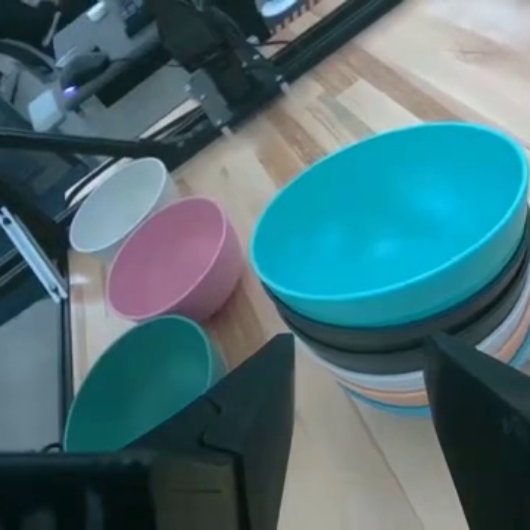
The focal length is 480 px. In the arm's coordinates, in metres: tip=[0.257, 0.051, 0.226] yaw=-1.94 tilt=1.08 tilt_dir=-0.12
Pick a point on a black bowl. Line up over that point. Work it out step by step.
Black bowl: pixel (392, 337)
Going straight down, the gripper lands at: (505, 529)
Error right in the picture ≈ -0.017 m
Error up in the picture ≈ 0.058 m
Picture right, in the arm's axes = (cos(yaw), sin(yaw)) = (cos(-1.94), sin(-1.94)) = (-0.361, -0.933)
Picture up, in the arm's axes = (-sin(yaw), cos(yaw)) = (0.933, -0.361)
Move = error right * picture right + error up * picture up = -0.017 * (-0.361, -0.933) + 0.058 * (0.933, -0.361) = (0.060, -0.005) m
Target = tip + move = (0.257, 0.051) + (0.060, -0.005) = (0.317, 0.046) m
Length of the move = sqrt(0.060^2 + (-0.005)^2) = 0.060 m
Lined up to begin with (within 0.02 m)? 0.060 >= 0.02, so no
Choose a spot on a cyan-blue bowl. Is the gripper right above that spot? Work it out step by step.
Cyan-blue bowl: pixel (389, 233)
Going straight down, the gripper lands at: (505, 529)
Error right in the picture ≈ -0.024 m
Error up in the picture ≈ 0.169 m
Picture right, in the arm's axes = (cos(yaw), sin(yaw)) = (cos(-1.94), sin(-1.94)) = (-0.361, -0.933)
Picture up, in the arm's axes = (-sin(yaw), cos(yaw)) = (0.933, -0.361)
Move = error right * picture right + error up * picture up = -0.024 * (-0.361, -0.933) + 0.169 * (0.933, -0.361) = (0.166, -0.039) m
Target = tip + move = (0.257, 0.051) + (0.166, -0.039) = (0.423, 0.012) m
Length of the move = sqrt(0.166^2 + (-0.039)^2) = 0.171 m
Lined up (within 0.02 m)? 0.171 >= 0.02, so no
